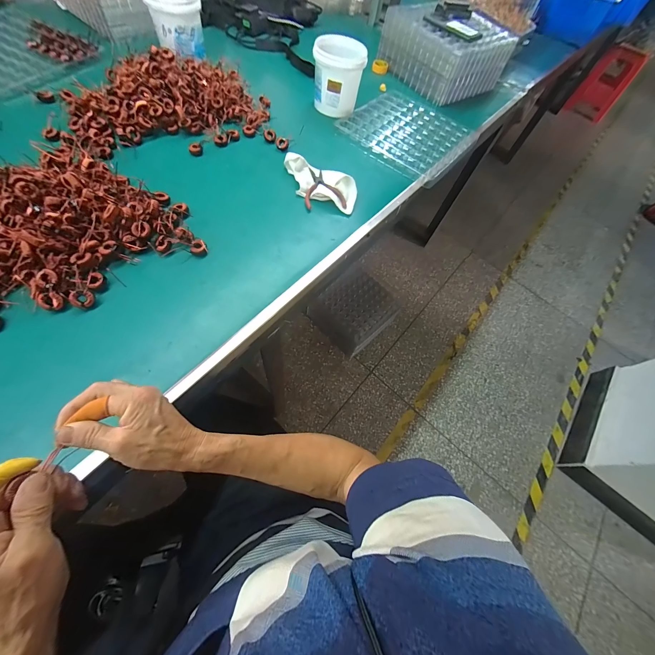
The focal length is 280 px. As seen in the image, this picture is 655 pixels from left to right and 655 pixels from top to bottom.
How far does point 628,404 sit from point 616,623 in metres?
0.71

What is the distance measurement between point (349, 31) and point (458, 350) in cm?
131.7

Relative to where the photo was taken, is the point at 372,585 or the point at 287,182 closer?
the point at 372,585

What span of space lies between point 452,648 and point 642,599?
1.52 m

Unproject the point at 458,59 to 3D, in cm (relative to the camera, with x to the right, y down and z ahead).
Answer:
(34.6, -70.6, 72.5)

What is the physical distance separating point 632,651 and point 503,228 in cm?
179.6

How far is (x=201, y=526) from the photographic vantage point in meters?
0.44

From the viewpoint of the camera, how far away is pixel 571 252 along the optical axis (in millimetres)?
1614

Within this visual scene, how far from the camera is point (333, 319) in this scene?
112.7 centimetres

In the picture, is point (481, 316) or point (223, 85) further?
point (481, 316)

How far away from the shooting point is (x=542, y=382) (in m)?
1.24

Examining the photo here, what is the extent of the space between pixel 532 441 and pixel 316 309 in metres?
1.05

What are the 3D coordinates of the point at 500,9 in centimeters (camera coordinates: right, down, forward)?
(57.4, -105.4, 91.1)

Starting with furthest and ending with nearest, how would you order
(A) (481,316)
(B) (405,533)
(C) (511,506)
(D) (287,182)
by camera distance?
(A) (481,316) > (C) (511,506) > (D) (287,182) > (B) (405,533)

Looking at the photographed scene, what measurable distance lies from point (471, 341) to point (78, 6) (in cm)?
172.5

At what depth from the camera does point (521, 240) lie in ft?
5.34

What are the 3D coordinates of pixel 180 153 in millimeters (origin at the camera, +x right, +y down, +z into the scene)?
(-302, -357, 564)

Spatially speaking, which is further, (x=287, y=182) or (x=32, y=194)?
(x=287, y=182)

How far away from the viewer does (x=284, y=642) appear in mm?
169

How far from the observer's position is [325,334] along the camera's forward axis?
1193 millimetres

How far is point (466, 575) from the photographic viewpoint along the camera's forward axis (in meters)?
0.16

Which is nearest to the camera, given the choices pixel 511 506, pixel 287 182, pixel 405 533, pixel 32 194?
pixel 405 533

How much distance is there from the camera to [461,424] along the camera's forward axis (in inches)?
44.00
